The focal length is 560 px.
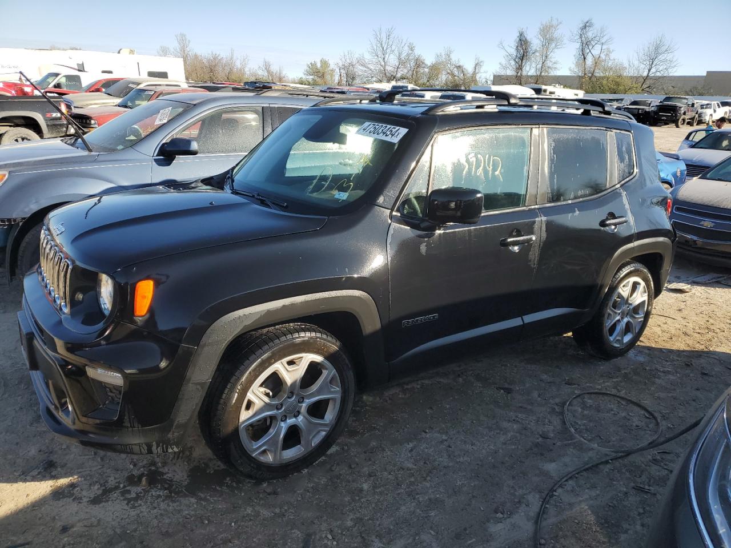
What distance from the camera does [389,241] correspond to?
2.92 meters

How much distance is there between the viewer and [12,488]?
272 centimetres

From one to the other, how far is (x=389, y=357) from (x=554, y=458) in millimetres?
1116

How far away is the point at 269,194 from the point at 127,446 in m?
1.58

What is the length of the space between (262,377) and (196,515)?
2.34 feet

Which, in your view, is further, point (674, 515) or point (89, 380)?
point (89, 380)

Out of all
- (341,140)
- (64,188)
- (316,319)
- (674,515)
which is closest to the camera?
(674,515)

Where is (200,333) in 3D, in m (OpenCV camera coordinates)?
(-0.71, 0.26, 2.40)

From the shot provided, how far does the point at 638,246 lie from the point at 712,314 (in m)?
2.13

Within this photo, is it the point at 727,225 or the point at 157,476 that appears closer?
the point at 157,476

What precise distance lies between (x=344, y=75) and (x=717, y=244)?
4366 centimetres

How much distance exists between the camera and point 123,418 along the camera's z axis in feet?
7.83

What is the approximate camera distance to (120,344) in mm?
2324

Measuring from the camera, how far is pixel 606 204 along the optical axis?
3.91 m

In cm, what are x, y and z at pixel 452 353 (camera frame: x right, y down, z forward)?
(52, 47, 332)

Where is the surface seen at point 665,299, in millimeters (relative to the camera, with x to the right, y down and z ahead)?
(3237, 275, 6027)

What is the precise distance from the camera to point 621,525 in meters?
2.70

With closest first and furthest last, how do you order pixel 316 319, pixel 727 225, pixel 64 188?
pixel 316 319 → pixel 64 188 → pixel 727 225

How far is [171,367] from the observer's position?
2.37 metres

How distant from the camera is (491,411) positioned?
3.61 metres

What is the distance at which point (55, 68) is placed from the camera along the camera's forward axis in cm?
2808

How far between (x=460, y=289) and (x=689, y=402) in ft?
6.46

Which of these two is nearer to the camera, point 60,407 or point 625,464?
point 60,407
